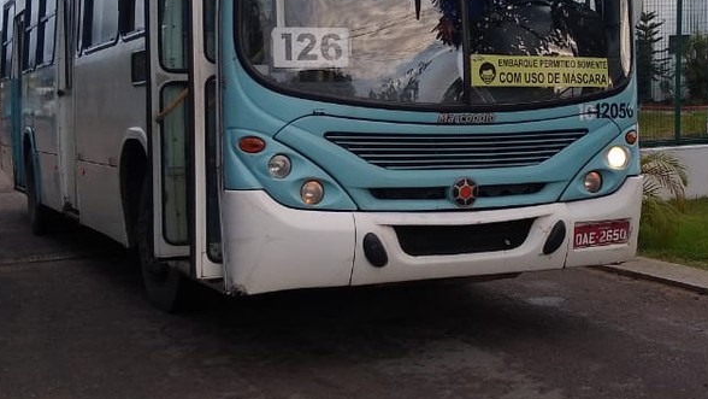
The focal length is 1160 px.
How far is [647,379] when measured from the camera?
6.38m

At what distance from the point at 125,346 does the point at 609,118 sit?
134 inches

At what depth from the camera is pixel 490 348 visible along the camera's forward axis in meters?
7.16

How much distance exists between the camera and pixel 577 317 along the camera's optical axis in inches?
317

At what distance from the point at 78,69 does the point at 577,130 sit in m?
5.02

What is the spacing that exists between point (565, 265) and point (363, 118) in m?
1.58

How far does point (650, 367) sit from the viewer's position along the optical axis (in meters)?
6.64

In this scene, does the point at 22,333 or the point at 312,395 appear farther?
the point at 22,333

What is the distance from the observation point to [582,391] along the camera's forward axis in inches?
243

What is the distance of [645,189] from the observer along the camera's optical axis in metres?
11.3

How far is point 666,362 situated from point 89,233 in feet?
28.0

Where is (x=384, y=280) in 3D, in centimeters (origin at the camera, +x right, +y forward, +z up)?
(17, 643, -44)

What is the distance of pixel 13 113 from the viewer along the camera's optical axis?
14703mm

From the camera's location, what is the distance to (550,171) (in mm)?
6745

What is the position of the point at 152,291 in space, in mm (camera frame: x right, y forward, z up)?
(-1488, 8779, -672)

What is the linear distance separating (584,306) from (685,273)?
1.49 m

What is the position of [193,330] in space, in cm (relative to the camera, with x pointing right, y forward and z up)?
(-107, 796, -88)

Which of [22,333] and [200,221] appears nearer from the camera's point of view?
[200,221]

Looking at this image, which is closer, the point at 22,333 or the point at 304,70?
the point at 304,70

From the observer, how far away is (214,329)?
795cm

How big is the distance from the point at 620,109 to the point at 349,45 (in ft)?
6.00
